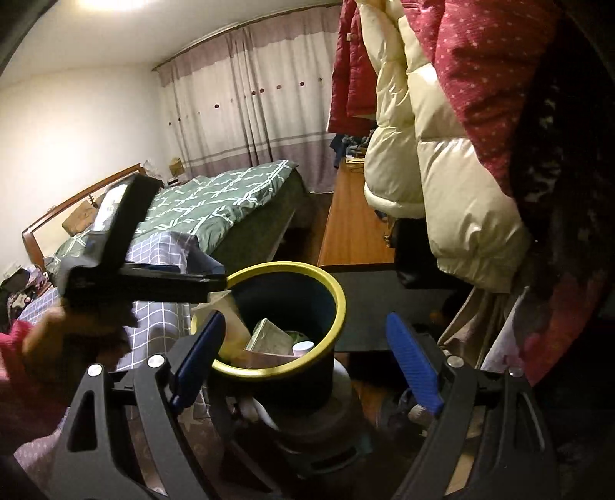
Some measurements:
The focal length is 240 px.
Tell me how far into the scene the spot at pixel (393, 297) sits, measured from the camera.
52.9 cm
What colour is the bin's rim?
Yellow
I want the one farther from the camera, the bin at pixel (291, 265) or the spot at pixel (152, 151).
the spot at pixel (152, 151)
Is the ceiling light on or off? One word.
On
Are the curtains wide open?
No, they're closed.
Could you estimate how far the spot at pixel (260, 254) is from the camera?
132.2 cm
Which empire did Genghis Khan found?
Genghis Khan founded the Mongol Empire.
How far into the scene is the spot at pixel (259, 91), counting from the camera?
244.0 cm
